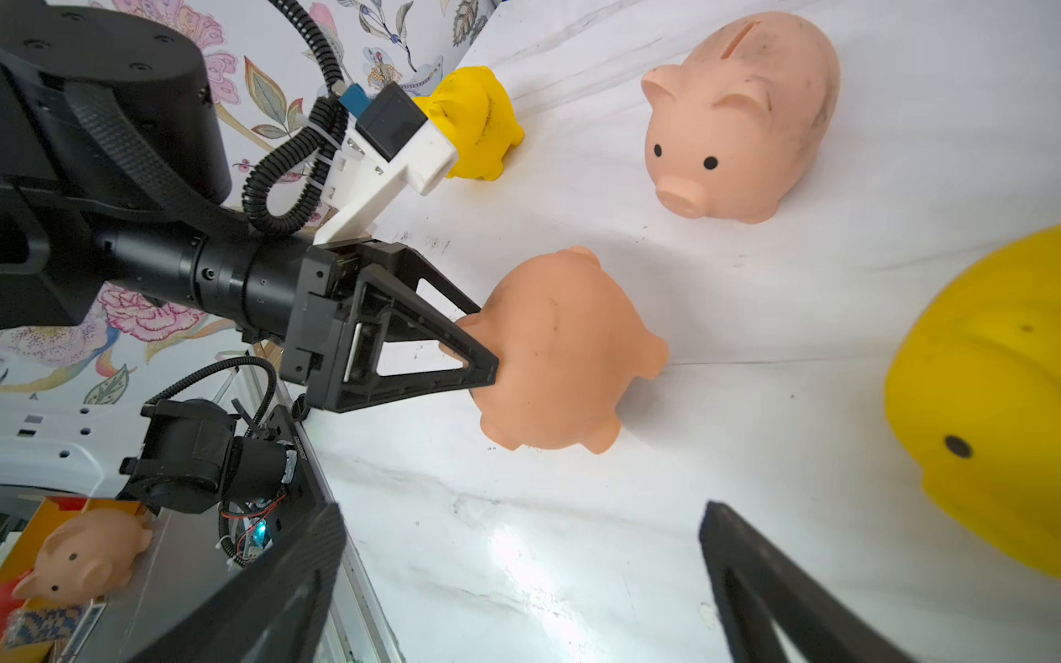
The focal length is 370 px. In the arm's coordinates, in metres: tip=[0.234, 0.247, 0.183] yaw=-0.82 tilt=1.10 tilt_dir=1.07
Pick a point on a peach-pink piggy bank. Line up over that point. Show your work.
Peach-pink piggy bank: pixel (561, 327)
Where the gripper would land: (668, 549)
Offset right in the picture ≈ -0.012 m
Offset up in the picture ≈ 0.088 m
Picture right, in the arm's axes = (cos(yaw), sin(yaw)) = (cos(-0.82), sin(-0.82)) = (0.682, -0.731)
Picture up, in the arm's axes = (-sin(yaw), cos(yaw)) = (0.731, 0.682)
Move = offset right × picture right + offset up × picture up = -0.012 × (0.682, -0.731) + 0.088 × (0.731, 0.682) = (0.056, 0.069) m
New position = tip + move = (0.234, 0.247) + (0.056, 0.069) = (0.290, 0.316) m
Length of the move = √(0.056² + 0.069²) = 0.089 m
Already lined up (within 0.02 m)? 0.089 ≥ 0.02, so no
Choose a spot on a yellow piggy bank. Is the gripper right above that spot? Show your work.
Yellow piggy bank: pixel (466, 106)
Where the gripper would land: (668, 549)
Offset right in the picture ≈ -0.112 m
Offset up in the picture ≈ 0.371 m
Picture right, in the arm's axes = (cos(yaw), sin(yaw)) = (cos(-0.82), sin(-0.82)) = (0.682, -0.731)
Picture up, in the arm's axes = (-sin(yaw), cos(yaw)) = (0.731, 0.682)
Move = offset right × picture right + offset up × picture up = -0.112 × (0.682, -0.731) + 0.371 × (0.731, 0.682) = (0.195, 0.335) m
New position = tip + move = (0.234, 0.247) + (0.195, 0.335) = (0.429, 0.582) m
Length of the move = √(0.195² + 0.335²) = 0.388 m
Lined up (within 0.02 m)? 0.388 ≥ 0.02, so no
